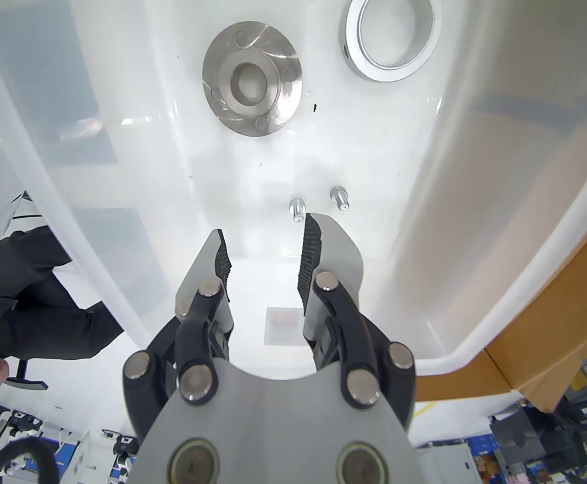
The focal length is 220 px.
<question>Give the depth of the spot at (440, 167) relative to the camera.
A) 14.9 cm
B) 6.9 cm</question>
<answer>A</answer>
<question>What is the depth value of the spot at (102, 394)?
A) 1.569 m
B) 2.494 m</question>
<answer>B</answer>
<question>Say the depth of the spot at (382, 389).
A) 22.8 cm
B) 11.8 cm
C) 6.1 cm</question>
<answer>C</answer>
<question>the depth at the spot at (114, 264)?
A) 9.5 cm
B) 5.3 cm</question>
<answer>A</answer>
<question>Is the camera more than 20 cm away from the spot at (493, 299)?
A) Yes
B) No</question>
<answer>B</answer>
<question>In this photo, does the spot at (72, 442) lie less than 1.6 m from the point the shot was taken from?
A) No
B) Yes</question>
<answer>A</answer>
